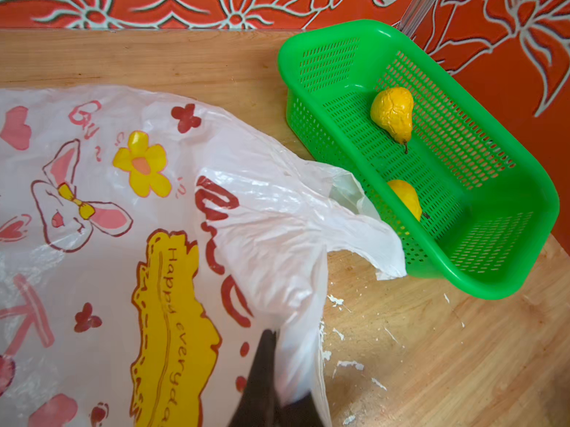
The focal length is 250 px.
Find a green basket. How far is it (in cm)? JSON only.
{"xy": [487, 194], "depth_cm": 38.6}
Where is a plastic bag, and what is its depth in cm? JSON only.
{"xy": [132, 232], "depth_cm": 21.5}
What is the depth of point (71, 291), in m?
0.201
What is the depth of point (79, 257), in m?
0.209
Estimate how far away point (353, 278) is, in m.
0.308
